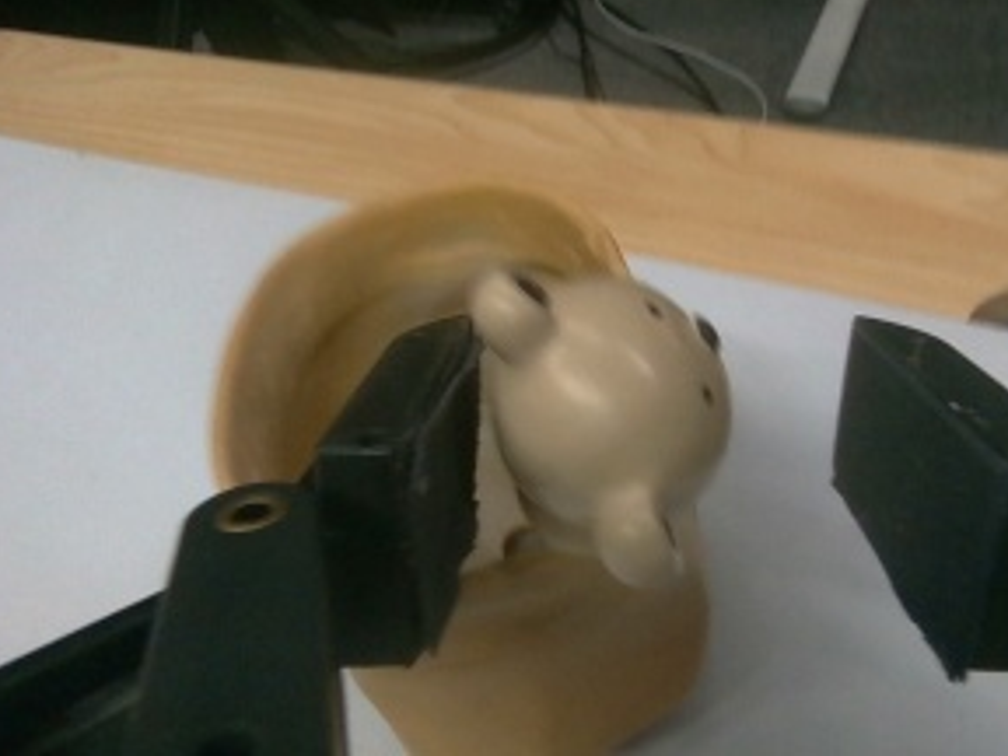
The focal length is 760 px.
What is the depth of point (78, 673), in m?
0.060
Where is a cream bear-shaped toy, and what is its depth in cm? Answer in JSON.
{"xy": [603, 365], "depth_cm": 7.0}
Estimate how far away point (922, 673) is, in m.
0.149
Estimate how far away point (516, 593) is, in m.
0.085
